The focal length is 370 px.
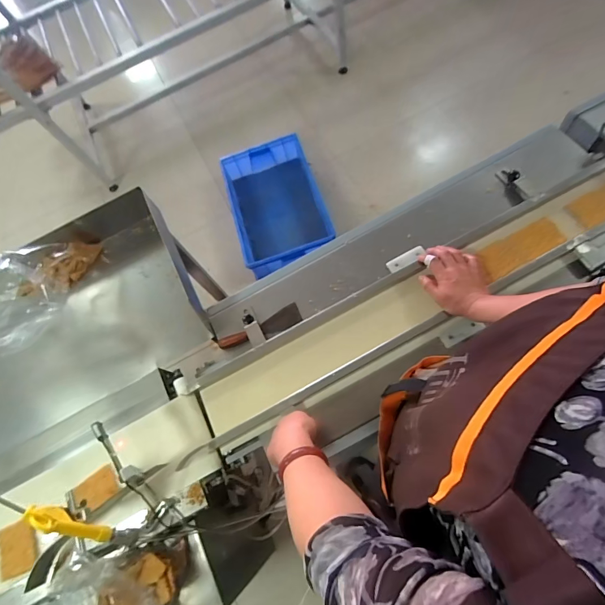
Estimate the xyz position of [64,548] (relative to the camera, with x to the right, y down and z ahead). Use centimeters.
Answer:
(-43.6, 45.2, 67.0)

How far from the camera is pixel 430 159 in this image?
6.897 ft

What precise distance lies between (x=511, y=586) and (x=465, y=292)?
1.834ft

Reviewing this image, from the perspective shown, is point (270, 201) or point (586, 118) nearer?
point (586, 118)

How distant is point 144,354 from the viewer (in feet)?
2.667

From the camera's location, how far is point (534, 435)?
217mm

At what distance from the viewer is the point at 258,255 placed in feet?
5.690

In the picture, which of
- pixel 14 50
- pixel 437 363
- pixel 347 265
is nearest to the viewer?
pixel 437 363

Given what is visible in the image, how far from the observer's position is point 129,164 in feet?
6.191

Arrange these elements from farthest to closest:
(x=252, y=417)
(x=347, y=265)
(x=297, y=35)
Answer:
(x=297, y=35) → (x=347, y=265) → (x=252, y=417)

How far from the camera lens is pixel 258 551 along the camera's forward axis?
1.009 metres

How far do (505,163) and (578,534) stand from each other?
2.738 feet

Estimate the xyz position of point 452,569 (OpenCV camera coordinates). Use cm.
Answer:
(9.6, 17.2, 23.5)

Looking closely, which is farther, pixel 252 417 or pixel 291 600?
pixel 291 600

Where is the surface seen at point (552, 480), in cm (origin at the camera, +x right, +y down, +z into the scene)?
(13.0, 9.3, 19.1)

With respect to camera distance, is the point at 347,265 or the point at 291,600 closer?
the point at 347,265

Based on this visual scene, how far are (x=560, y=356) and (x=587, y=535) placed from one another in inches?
4.92

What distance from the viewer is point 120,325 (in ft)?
2.787

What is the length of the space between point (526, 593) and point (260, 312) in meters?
0.674

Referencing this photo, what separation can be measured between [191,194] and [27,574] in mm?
1585

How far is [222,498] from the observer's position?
0.895 meters

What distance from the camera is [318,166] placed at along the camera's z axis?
1.869 meters

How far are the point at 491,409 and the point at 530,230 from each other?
633 millimetres
